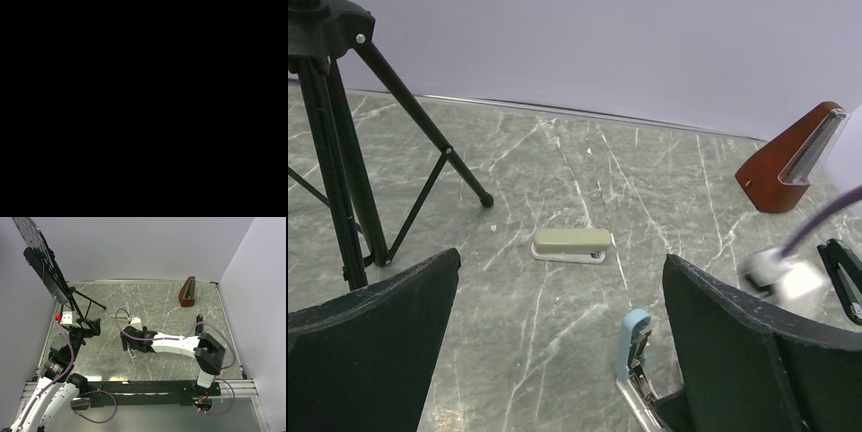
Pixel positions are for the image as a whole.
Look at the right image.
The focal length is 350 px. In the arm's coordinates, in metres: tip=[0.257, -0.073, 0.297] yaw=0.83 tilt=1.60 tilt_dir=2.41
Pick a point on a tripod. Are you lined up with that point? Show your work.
Tripod: at (328, 153)
Spot straight below the gripper: (493, 411)
Error right in the image ~ -0.145 m
Error up in the image ~ 0.095 m
Image right, in the arm's axes = (cos(yaw), sin(yaw)) = (cos(0.83), sin(0.83)) = (0.675, 0.738)
Image up, in the arm's axes = (-sin(yaw), cos(yaw)) = (-0.738, 0.675)
Move = error right * image right + error up * image up = -0.145 * (0.675, 0.738) + 0.095 * (-0.738, 0.675) = (-0.168, -0.043) m
Target = tip + move = (0.257, -0.073) + (-0.168, -0.043) = (0.089, -0.116) m
Length of the move = sqrt((-0.168)**2 + (-0.043)**2) = 0.173 m
Lined up (within 0.02 m)? 0.173 >= 0.02, so no
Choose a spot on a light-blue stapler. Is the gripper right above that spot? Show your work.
Light-blue stapler: at (633, 332)
Spot straight below the gripper: (493, 411)
Error right in the image ~ 0.117 m
Error up in the image ~ 0.057 m
Image right, in the arm's axes = (cos(yaw), sin(yaw)) = (cos(0.83), sin(0.83)) = (0.675, 0.738)
Image up, in the arm's axes = (-sin(yaw), cos(yaw)) = (-0.738, 0.675)
Move = error right * image right + error up * image up = 0.117 * (0.675, 0.738) + 0.057 * (-0.738, 0.675) = (0.037, 0.125) m
Target = tip + move = (0.257, -0.073) + (0.037, 0.125) = (0.294, 0.052) m
Length of the move = sqrt(0.037**2 + 0.125**2) = 0.130 m
Lined up (within 0.02 m)? 0.130 >= 0.02, so no
